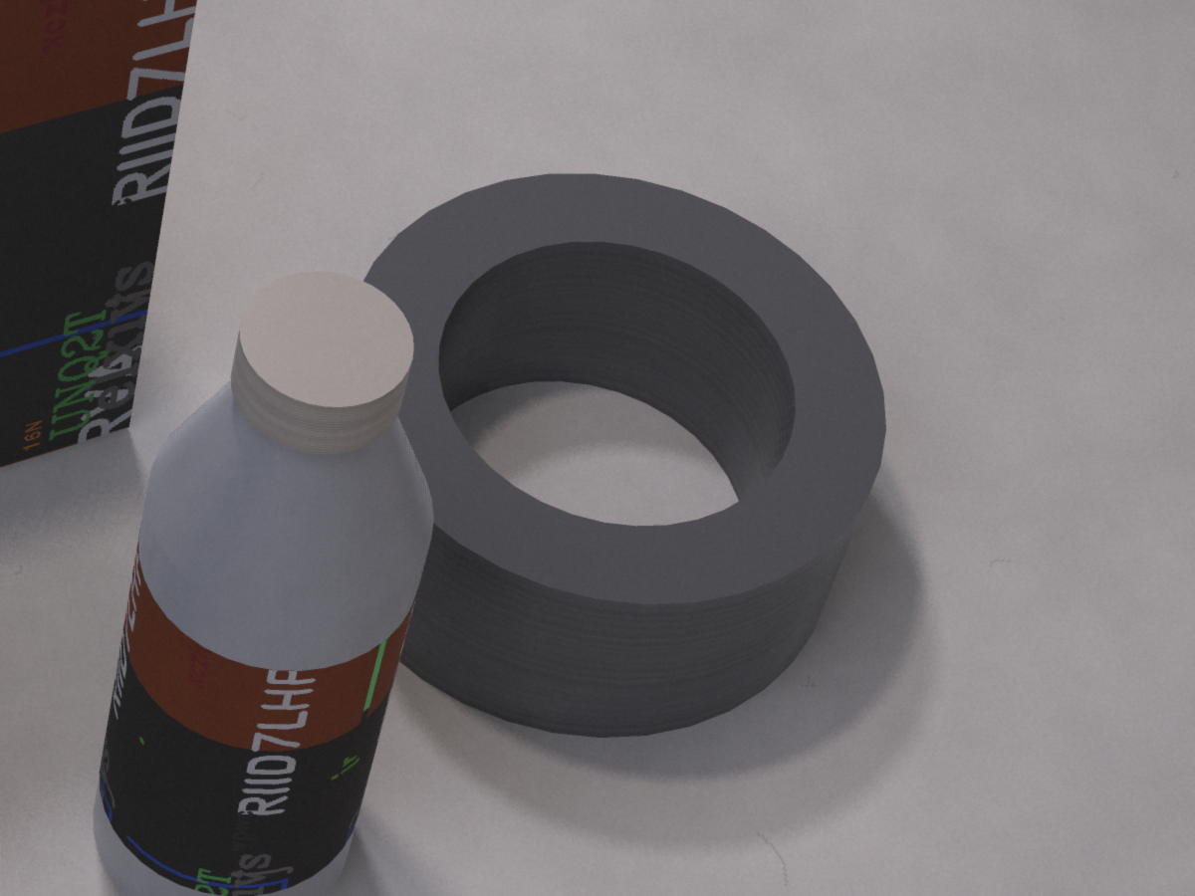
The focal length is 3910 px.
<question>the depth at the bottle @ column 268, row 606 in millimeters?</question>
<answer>The camera is 685 mm from the bottle @ column 268, row 606.</answer>
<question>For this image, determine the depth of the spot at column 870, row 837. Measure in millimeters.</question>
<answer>The camera is 814 mm from the spot at column 870, row 837.</answer>
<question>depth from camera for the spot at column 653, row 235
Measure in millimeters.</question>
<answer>Its depth is about 841 mm.</answer>
